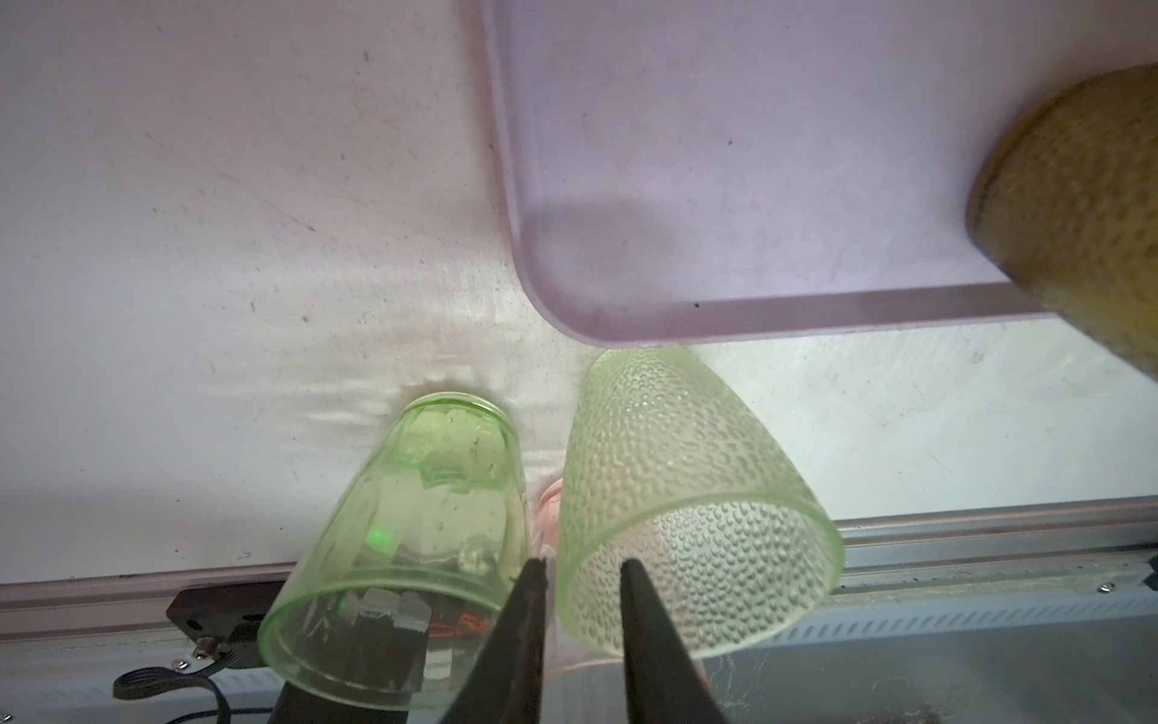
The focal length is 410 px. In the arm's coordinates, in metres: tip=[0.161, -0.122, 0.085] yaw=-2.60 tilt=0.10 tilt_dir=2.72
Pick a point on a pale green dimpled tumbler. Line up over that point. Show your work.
Pale green dimpled tumbler: at (683, 477)
Where the gripper would land: (577, 578)
Offset right in the picture ≈ 0.024 m
Offset up in the picture ≈ 0.024 m
Picture right, in the arm's axes = (cos(yaw), sin(yaw)) = (cos(-2.60), sin(-2.60)) = (-0.857, -0.516)
Picture up, in the arm's axes = (-sin(yaw), cos(yaw)) = (0.516, -0.857)
Move = offset right × picture right + offset up × picture up = 0.024 × (-0.857, -0.516) + 0.024 × (0.516, -0.857) = (-0.008, -0.033) m
Target = tip + move = (0.161, -0.122) + (-0.008, -0.033) = (0.153, -0.155) m
Length of the move = √((-0.008)² + (-0.033)²) = 0.034 m
Lined up to begin with (within 0.02 m)? 0.034 ≥ 0.02, so no
